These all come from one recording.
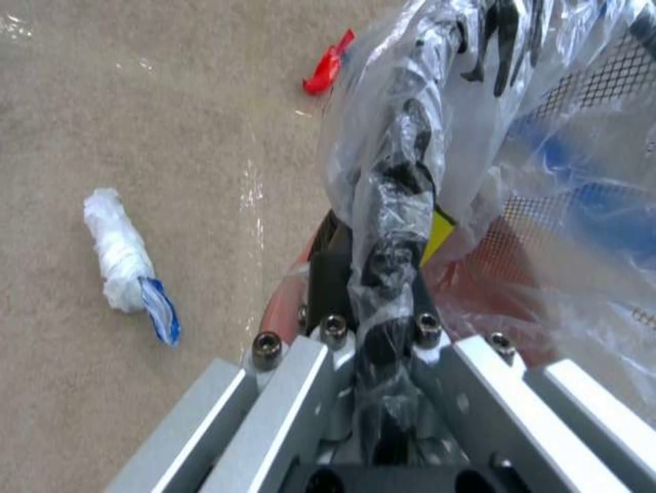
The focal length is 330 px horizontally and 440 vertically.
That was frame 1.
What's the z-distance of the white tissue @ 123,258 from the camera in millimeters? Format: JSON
{"answer_mm": 432}
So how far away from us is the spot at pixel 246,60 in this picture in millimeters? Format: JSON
{"answer_mm": 704}
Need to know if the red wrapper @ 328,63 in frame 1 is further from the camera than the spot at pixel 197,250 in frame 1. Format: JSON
{"answer": true}
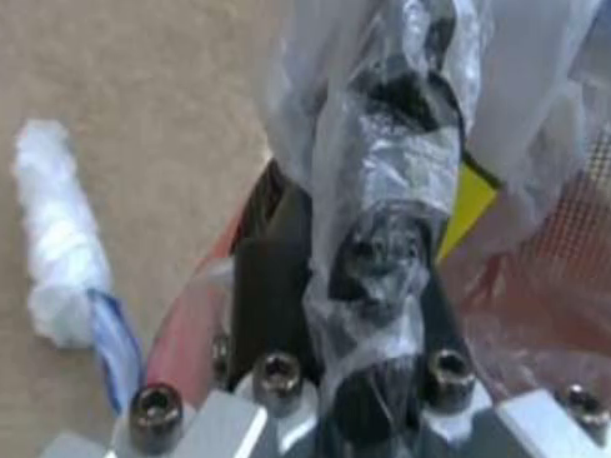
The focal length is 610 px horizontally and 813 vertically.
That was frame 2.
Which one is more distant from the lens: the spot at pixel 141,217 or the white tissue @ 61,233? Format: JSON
{"answer": "spot at pixel 141,217"}
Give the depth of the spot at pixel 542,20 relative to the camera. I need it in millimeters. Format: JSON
{"answer_mm": 118}
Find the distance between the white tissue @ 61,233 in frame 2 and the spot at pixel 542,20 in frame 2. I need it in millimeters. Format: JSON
{"answer_mm": 389}
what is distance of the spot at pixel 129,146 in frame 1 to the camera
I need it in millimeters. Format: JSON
{"answer_mm": 540}
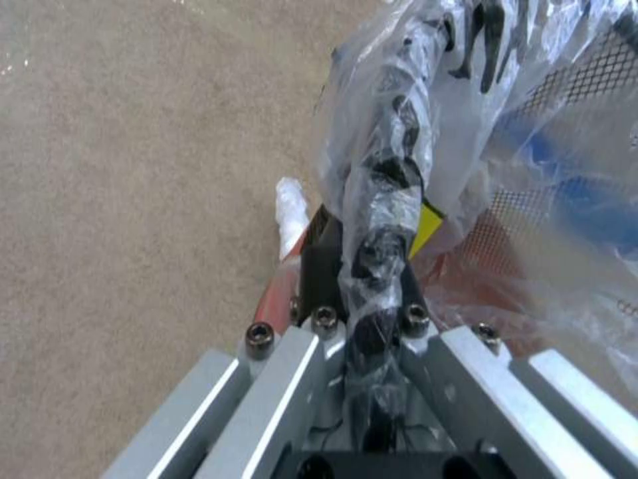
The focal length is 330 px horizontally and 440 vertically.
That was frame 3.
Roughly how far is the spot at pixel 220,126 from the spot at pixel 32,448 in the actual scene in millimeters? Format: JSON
{"answer_mm": 374}
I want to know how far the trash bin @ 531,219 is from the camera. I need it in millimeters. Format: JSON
{"answer_mm": 180}
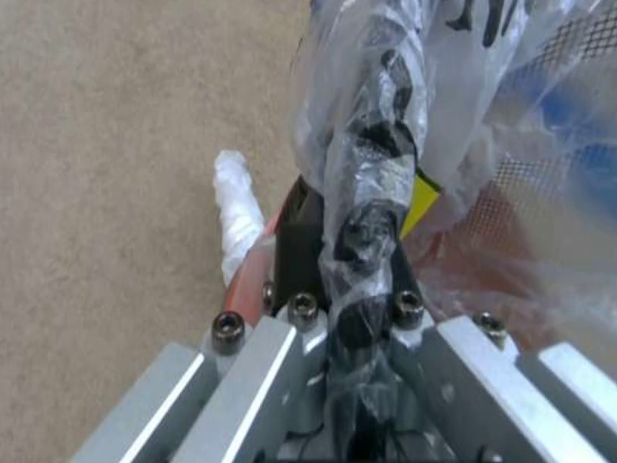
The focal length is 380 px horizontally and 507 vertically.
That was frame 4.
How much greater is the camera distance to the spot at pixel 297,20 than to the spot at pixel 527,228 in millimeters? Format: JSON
{"answer_mm": 429}
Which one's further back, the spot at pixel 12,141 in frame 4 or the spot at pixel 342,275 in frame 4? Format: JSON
{"answer": "spot at pixel 12,141 in frame 4"}
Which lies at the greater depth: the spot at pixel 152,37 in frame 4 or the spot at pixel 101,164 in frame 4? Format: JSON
{"answer": "spot at pixel 152,37 in frame 4"}
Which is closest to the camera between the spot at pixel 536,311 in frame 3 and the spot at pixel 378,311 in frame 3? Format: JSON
{"answer": "spot at pixel 378,311 in frame 3"}
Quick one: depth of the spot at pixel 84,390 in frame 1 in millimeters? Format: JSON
{"answer_mm": 414}
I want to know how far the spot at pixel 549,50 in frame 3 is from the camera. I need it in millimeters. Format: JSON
{"answer_mm": 121}
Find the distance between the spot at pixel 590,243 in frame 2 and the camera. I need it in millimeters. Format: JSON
{"answer_mm": 194}
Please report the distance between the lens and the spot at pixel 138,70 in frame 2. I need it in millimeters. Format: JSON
{"answer_mm": 573}
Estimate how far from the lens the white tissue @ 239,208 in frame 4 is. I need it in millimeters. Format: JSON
{"answer_mm": 427}
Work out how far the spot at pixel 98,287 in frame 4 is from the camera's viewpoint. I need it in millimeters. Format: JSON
{"answer_mm": 409}
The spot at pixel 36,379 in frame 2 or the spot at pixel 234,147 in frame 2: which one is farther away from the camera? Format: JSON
{"answer": "spot at pixel 234,147 in frame 2"}
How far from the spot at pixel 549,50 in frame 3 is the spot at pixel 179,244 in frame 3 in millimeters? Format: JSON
{"answer_mm": 428}
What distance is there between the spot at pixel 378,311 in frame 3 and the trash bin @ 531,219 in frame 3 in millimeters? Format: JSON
{"answer_mm": 133}
